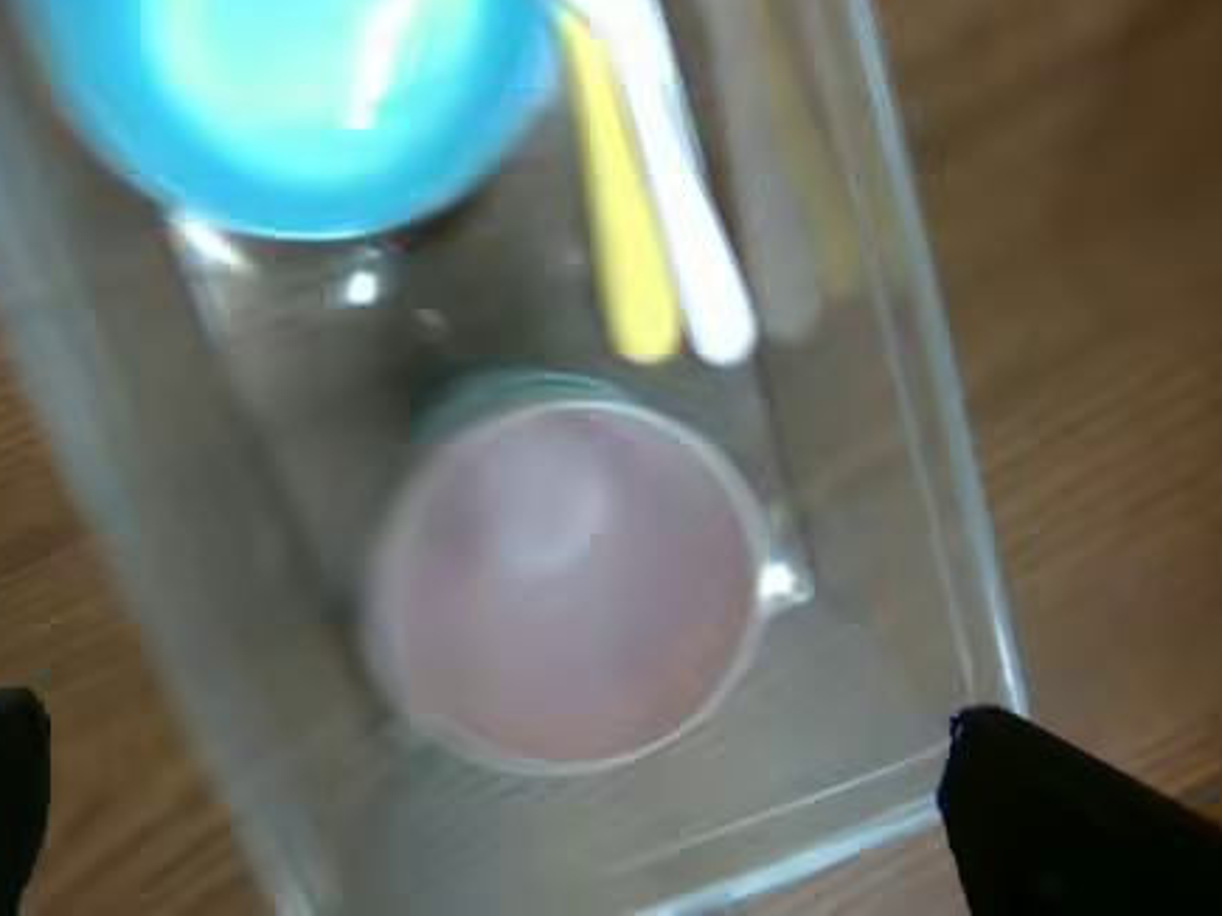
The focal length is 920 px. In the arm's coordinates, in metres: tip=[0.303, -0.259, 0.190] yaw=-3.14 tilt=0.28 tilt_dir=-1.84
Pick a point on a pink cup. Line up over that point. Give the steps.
Pink cup: at (554, 580)
Spot straight below the gripper: (466, 509)
Gap right in the picture ~ 0.018 m
Gap up in the picture ~ -0.016 m
Picture right, in the arm's axes = (cos(yaw), sin(yaw)) = (cos(-3.14), sin(-3.14)) = (-1.000, -0.002)
Picture up, in the arm's axes = (-sin(yaw), cos(yaw)) = (0.002, -1.000)
Move = gap right * picture right + gap up * picture up = 0.018 * (-1.000, -0.002) + (-0.016) * (0.002, -1.000) = (-0.018, 0.016) m
Target = tip + move = (0.303, -0.259) + (-0.018, 0.016) = (0.285, -0.243) m
Length of the move = sqrt((-0.018)**2 + 0.016**2) = 0.024 m
Lined up already (within 0.02 m)? 0.024 >= 0.02, so no
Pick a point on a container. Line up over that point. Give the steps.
Container: at (920, 467)
Spot straight below the gripper: (466, 509)
Gap right in the picture ~ 0.159 m
Gap up in the picture ~ -0.023 m (measured in the arm's xy plane; from this camera angle, the point appears above the landing spot)
Picture right, in the arm's axes = (cos(yaw), sin(yaw)) = (cos(-3.14), sin(-3.14)) = (-1.000, -0.002)
Picture up, in the arm's axes = (-sin(yaw), cos(yaw)) = (0.002, -1.000)
Move = gap right * picture right + gap up * picture up = 0.159 * (-1.000, -0.002) + (-0.023) * (0.002, -1.000) = (-0.159, 0.023) m
Target = tip + move = (0.303, -0.259) + (-0.159, 0.023) = (0.144, -0.236) m
Length of the move = sqrt((-0.159)**2 + 0.023**2) = 0.161 m
Lined up already (within 0.02 m)? 0.161 >= 0.02, so no
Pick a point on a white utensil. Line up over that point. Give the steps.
White utensil: at (700, 214)
Spot straight below the gripper: (466, 509)
Gap right in the picture ~ 0.076 m
Gap up in the picture ~ 0.059 m
Picture right, in the arm's axes = (cos(yaw), sin(yaw)) = (cos(-3.14), sin(-3.14)) = (-1.000, -0.002)
Picture up, in the arm's axes = (-sin(yaw), cos(yaw)) = (0.002, -1.000)
Move = gap right * picture right + gap up * picture up = 0.076 * (-1.000, -0.002) + 0.059 * (0.002, -1.000) = (-0.076, -0.059) m
Target = tip + move = (0.303, -0.259) + (-0.076, -0.059) = (0.227, -0.318) m
Length of the move = sqrt((-0.076)**2 + (-0.059)**2) = 0.096 m
Lined up already (within 0.02 m)? 0.096 >= 0.02, so no
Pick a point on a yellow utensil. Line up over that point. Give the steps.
Yellow utensil: at (619, 214)
Spot straight below the gripper: (466, 509)
Gap right in the picture ~ 0.050 m
Gap up in the picture ~ 0.059 m
Picture right, in the arm's axes = (cos(yaw), sin(yaw)) = (cos(-3.14), sin(-3.14)) = (-1.000, -0.002)
Picture up, in the arm's axes = (-sin(yaw), cos(yaw)) = (0.002, -1.000)
Move = gap right * picture right + gap up * picture up = 0.050 * (-1.000, -0.002) + 0.059 * (0.002, -1.000) = (-0.050, -0.059) m
Target = tip + move = (0.303, -0.259) + (-0.050, -0.059) = (0.253, -0.318) m
Length of the move = sqrt((-0.050)**2 + (-0.059)**2) = 0.077 m
Lined up already (within 0.02 m)? 0.077 >= 0.02, so no
